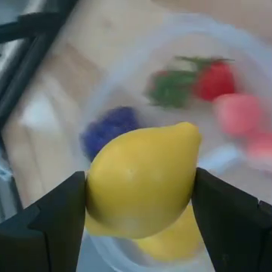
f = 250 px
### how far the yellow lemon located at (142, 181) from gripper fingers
About 0.019 m

